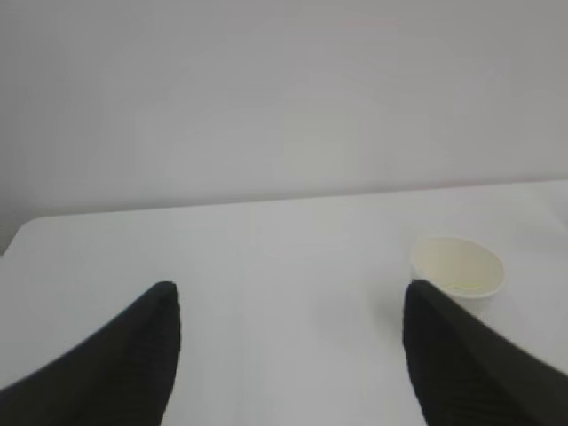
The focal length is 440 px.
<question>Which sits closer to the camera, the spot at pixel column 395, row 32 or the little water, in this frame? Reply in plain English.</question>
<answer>No little water in view, so I can't say.</answer>
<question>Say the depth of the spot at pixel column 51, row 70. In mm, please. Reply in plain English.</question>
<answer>The picture puts the spot at pixel column 51, row 70 at a depth of 569 millimetres.</answer>
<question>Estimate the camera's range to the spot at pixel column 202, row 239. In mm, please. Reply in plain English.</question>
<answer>The spot at pixel column 202, row 239 lies at roughly 635 millimetres from the camera.</answer>
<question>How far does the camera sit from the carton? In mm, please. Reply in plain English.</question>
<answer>I can't tell, because I don't see any carton.</answer>
